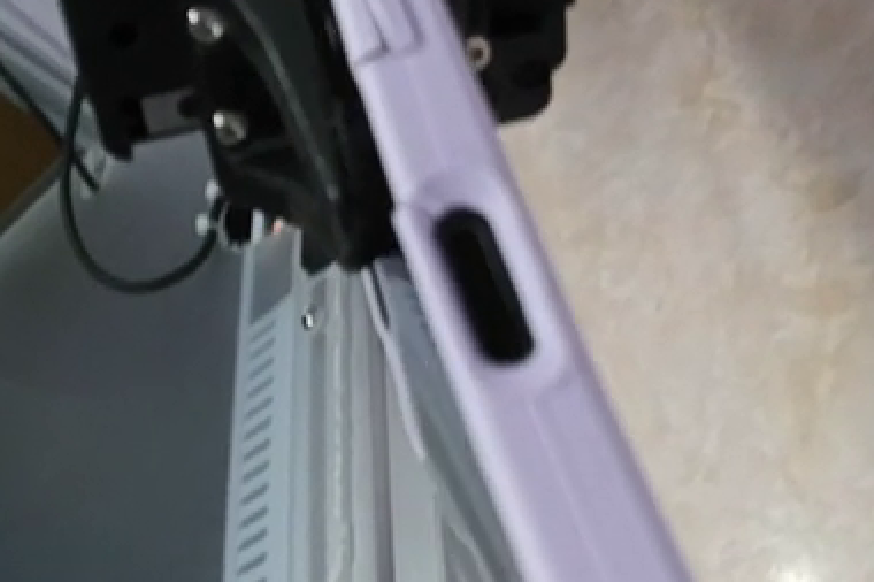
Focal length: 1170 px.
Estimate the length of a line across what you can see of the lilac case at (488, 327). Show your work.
Real span ≈ 1.2 cm
Opposite edges: (435, 349), (561, 299)
Apparent span = √((561 - 435)² + (349 - 299)²) = 136 px
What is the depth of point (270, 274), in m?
0.536
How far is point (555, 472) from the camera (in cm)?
8.8
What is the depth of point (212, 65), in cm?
20.2
